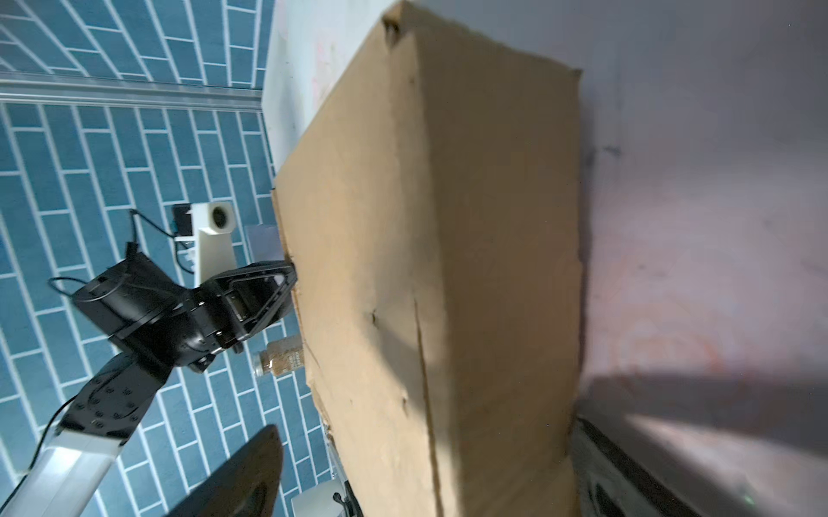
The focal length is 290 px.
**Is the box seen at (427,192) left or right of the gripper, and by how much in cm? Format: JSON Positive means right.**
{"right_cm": 0.2}

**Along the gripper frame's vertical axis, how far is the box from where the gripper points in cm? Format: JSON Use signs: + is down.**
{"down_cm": -7.5}

